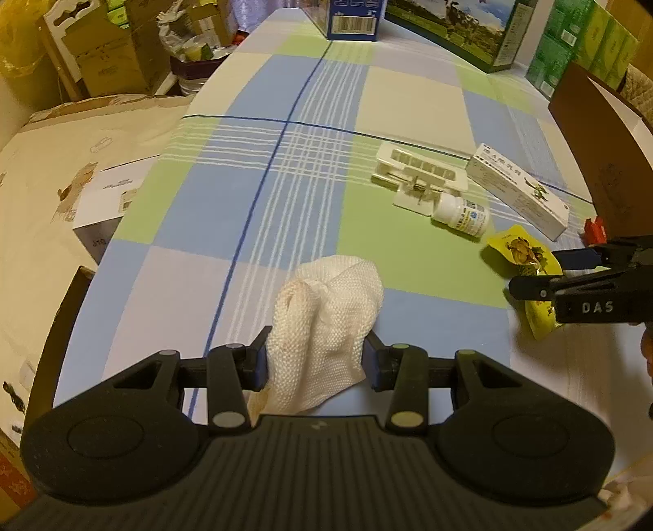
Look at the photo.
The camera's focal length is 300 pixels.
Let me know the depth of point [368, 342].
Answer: Point [368, 342] appears at a camera distance of 13.0 centimeters.
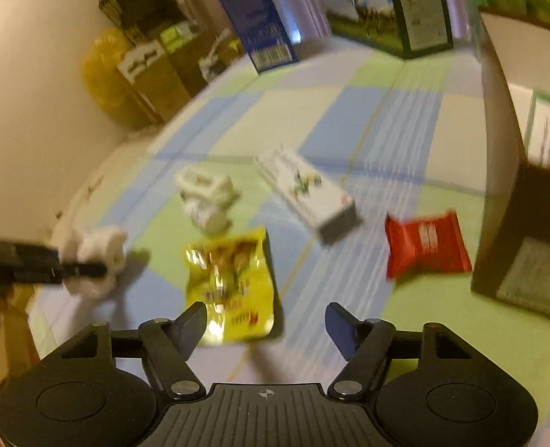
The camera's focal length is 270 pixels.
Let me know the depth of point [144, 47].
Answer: Point [144, 47] appears at a camera distance of 120.6 centimeters.
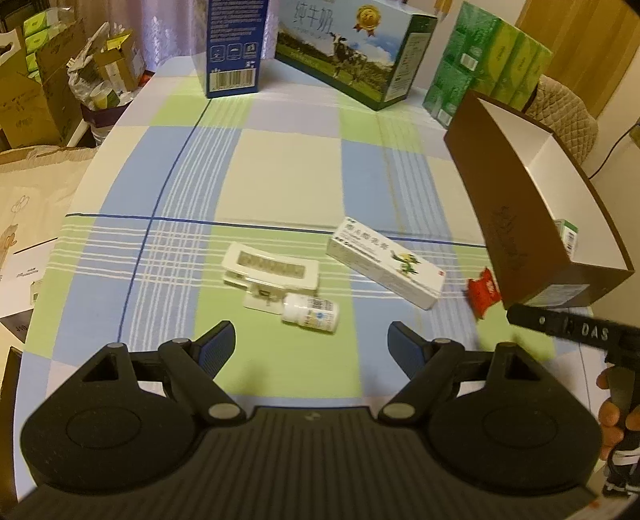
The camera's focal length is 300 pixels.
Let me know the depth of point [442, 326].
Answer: Point [442, 326] appears at a camera distance of 29.1 centimeters.
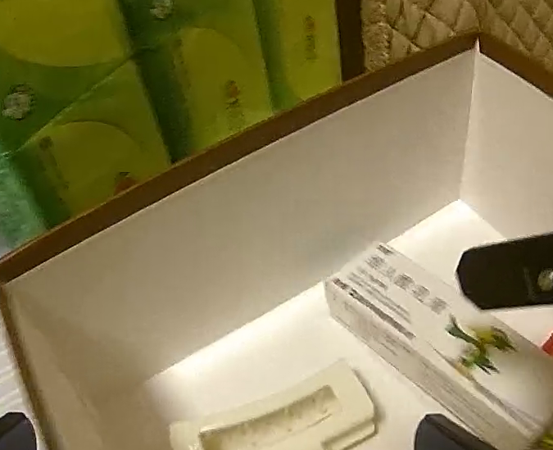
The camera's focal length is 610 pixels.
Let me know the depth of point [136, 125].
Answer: Point [136, 125] appears at a camera distance of 28.0 centimeters.
